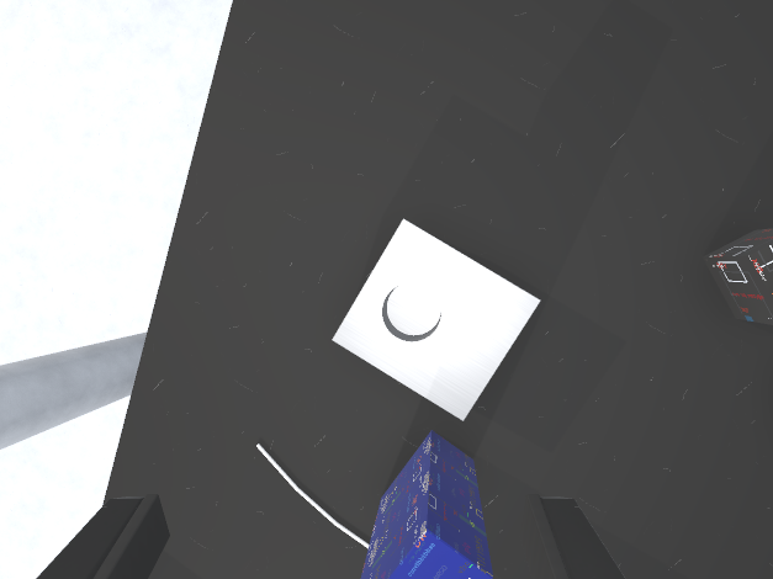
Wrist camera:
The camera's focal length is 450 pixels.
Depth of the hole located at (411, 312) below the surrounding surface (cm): 3
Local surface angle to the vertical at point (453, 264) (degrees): 90
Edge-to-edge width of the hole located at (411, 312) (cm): 5
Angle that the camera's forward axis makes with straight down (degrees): 8
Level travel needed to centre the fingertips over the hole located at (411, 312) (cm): 1
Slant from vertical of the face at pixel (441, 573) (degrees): 90
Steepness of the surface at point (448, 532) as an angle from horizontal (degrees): 90
